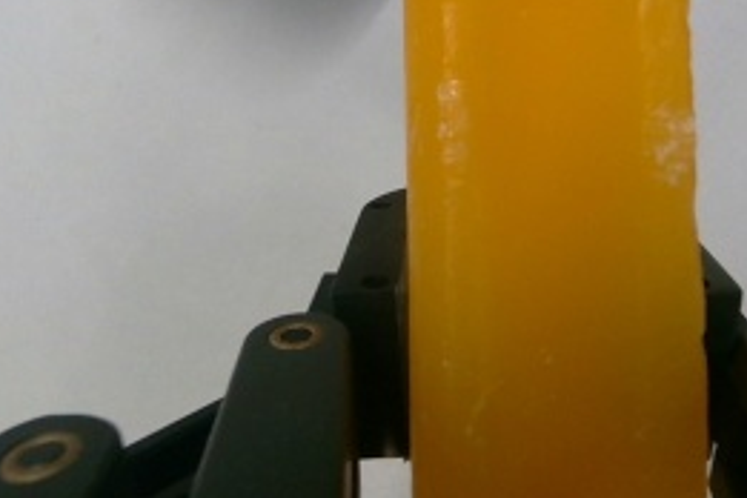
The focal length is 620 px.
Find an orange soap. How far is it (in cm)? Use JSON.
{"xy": [559, 307], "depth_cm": 7.1}
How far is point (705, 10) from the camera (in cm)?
20.4
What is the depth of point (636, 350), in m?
0.071
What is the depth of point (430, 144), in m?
0.073
